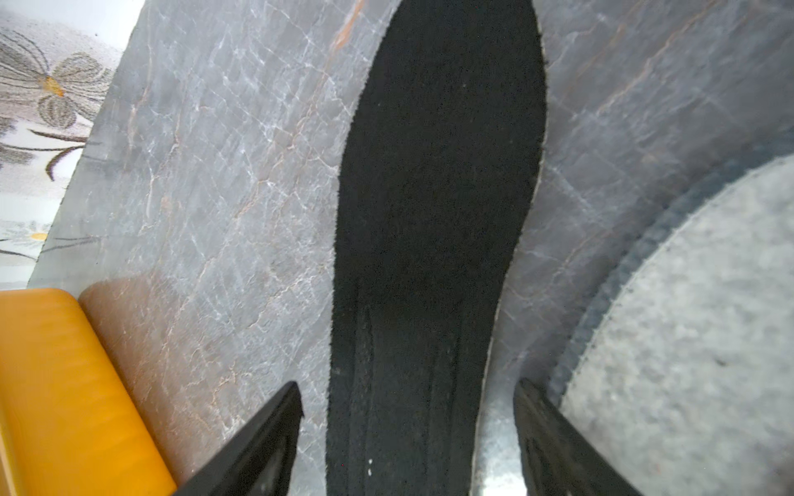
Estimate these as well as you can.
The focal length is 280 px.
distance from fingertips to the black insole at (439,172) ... 7.5cm
